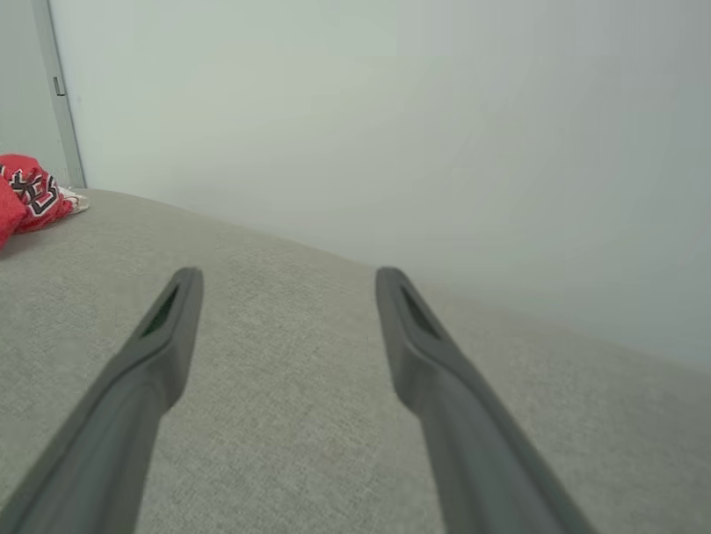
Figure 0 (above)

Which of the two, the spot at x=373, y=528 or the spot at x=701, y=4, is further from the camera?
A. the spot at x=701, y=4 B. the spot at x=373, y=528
A
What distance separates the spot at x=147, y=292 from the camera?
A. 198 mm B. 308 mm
B
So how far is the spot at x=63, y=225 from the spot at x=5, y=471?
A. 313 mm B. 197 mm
A
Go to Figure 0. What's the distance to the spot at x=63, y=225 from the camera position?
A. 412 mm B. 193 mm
A
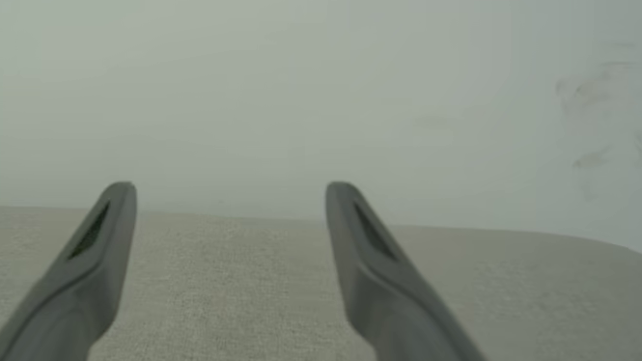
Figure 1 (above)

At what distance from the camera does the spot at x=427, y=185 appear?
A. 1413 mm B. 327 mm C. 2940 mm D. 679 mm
D
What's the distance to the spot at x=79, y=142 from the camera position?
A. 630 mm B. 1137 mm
A
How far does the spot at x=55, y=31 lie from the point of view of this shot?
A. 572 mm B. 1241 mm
A
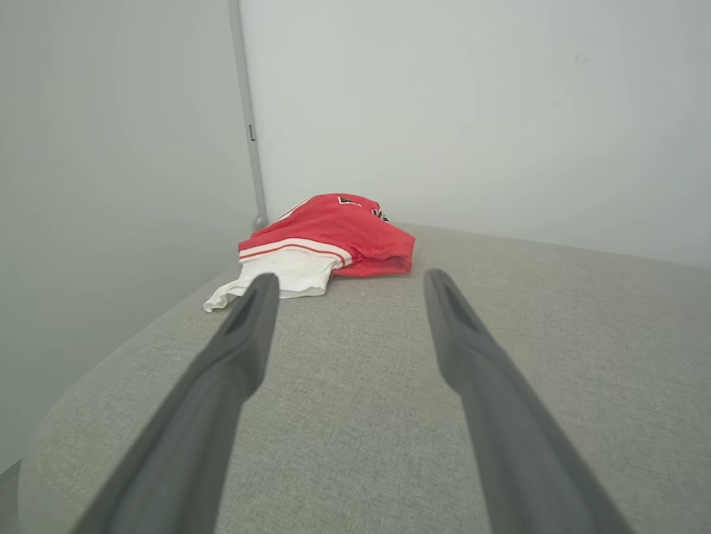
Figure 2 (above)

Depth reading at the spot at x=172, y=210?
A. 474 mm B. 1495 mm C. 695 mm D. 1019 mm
C
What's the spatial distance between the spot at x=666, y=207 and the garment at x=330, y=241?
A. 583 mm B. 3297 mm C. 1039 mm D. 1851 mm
A
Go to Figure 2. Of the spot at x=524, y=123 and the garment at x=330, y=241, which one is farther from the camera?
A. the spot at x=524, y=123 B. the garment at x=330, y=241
A
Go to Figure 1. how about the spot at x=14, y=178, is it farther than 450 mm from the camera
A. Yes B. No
A
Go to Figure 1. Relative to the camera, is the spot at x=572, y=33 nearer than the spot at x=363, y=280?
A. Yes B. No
B
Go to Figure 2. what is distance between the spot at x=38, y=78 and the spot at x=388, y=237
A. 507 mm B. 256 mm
A
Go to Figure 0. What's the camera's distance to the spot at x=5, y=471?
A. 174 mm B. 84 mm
A
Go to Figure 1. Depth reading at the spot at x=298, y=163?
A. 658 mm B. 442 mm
A
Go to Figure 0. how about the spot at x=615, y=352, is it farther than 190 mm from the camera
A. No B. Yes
B
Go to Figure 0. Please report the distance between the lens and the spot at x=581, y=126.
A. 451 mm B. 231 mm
A
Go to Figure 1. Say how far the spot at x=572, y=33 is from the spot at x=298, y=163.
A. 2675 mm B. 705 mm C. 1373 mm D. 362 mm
D
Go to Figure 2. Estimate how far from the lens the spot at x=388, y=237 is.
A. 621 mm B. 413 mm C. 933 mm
B
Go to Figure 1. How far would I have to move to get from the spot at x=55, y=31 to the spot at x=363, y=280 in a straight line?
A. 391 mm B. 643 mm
B
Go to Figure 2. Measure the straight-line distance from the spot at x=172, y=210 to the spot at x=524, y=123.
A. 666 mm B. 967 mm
A
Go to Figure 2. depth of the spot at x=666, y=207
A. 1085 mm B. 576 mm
B
